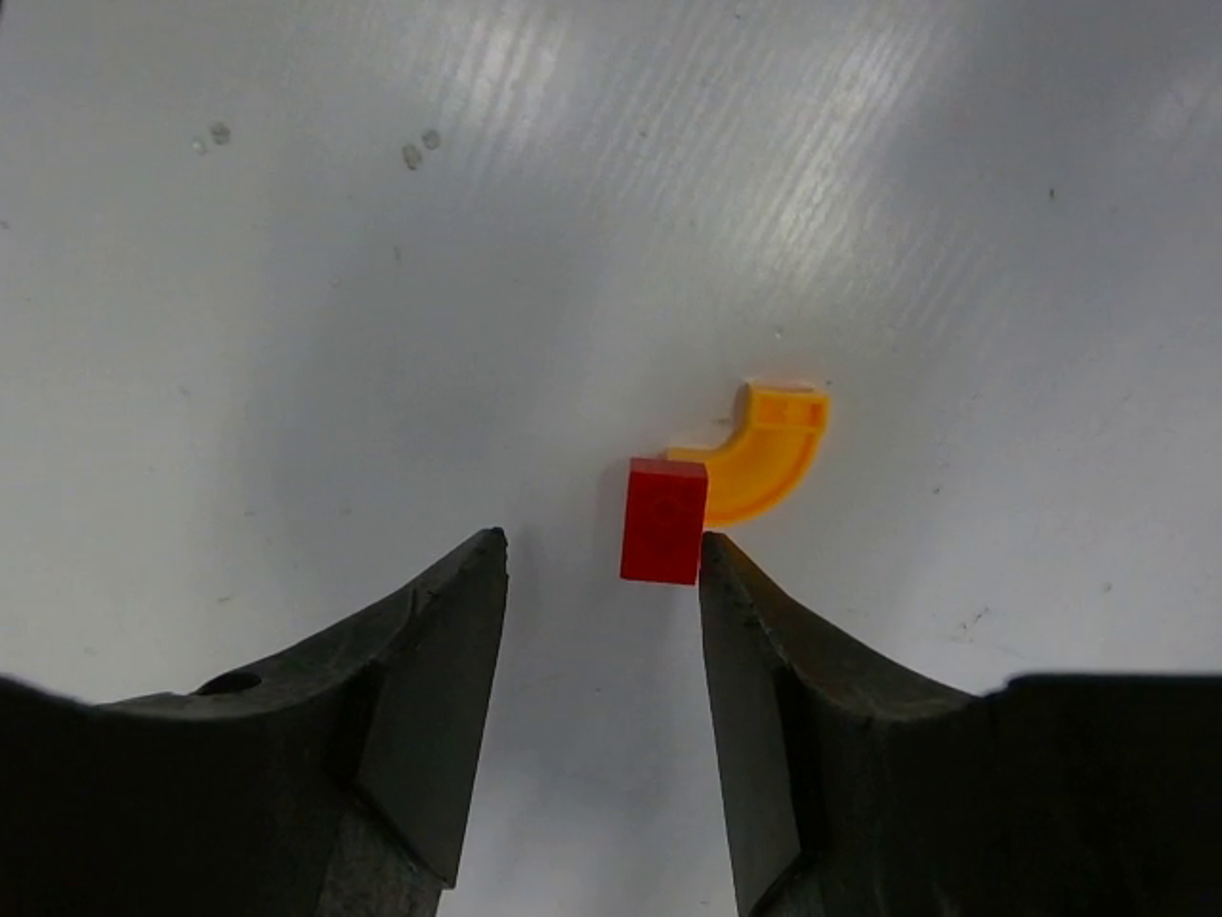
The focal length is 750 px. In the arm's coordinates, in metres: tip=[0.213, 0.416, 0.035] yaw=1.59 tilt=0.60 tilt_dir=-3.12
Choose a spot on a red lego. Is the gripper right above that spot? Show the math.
Red lego: at (669, 491)
Going straight down, the gripper lands at: (604, 512)
Error right in the image ≈ 0.014 m
Error up in the image ≈ 0.011 m
Image right, in the arm's axes = (cos(yaw), sin(yaw)) = (cos(1.59), sin(1.59)) = (-0.019, 1.000)
Image up, in the arm's axes = (-sin(yaw), cos(yaw)) = (-1.000, -0.019)
Move = error right × image right + error up × image up = 0.014 × (-0.019, 1.000) + 0.011 × (-1.000, -0.019) = (-0.011, 0.014) m
New position = tip + move = (0.213, 0.416) + (-0.011, 0.014) = (0.202, 0.430) m
Distance to move = √((-0.011)² + 0.014²) = 0.018 m
Lined up (within 0.02 m)? 0.018 < 0.02, so yes
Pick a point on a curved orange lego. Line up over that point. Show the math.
Curved orange lego: at (760, 463)
Going straight down, the gripper lands at: (604, 512)
Error right in the image ≈ 0.034 m
Error up in the image ≈ 0.013 m
Image right, in the arm's axes = (cos(yaw), sin(yaw)) = (cos(1.59), sin(1.59)) = (-0.019, 1.000)
Image up, in the arm's axes = (-sin(yaw), cos(yaw)) = (-1.000, -0.019)
Move = error right × image right + error up × image up = 0.034 × (-0.019, 1.000) + 0.013 × (-1.000, -0.019) = (-0.014, 0.034) m
New position = tip + move = (0.213, 0.416) + (-0.014, 0.034) = (0.199, 0.450) m
Distance to move = √((-0.014)² + 0.034²) = 0.037 m
Lined up before the move (within 0.02 m)? 0.037 ≥ 0.02, so no
